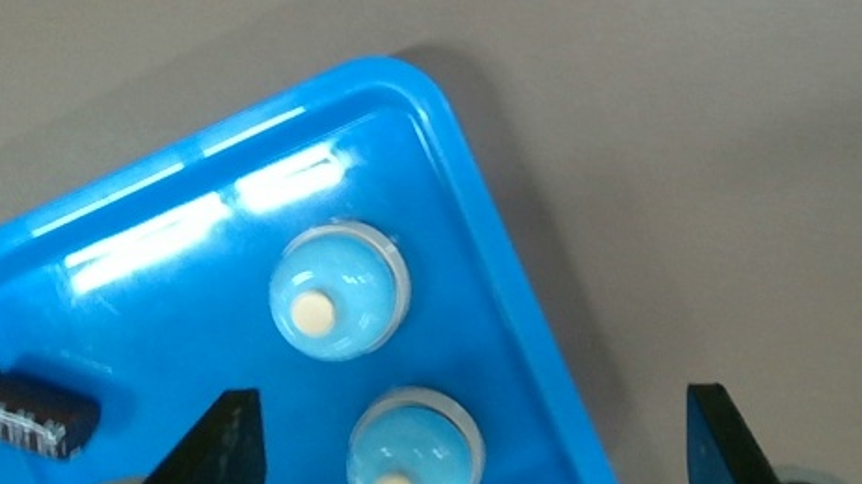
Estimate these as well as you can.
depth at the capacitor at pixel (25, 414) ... 14.0 inches
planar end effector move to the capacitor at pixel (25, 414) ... 9.2 inches left, 3.9 inches down
